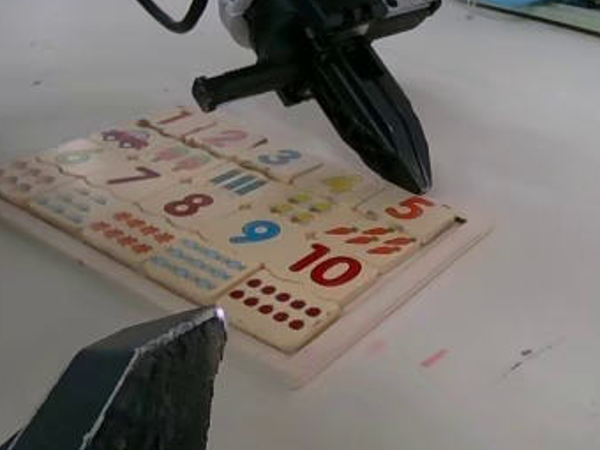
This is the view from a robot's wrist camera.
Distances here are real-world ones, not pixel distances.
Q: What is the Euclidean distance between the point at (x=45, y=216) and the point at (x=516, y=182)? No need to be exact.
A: Approximately 21cm
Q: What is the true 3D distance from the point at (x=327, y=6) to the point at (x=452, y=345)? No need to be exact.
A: Approximately 15cm
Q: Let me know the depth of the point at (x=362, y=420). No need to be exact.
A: Approximately 19cm
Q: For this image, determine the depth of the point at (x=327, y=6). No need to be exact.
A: Approximately 29cm
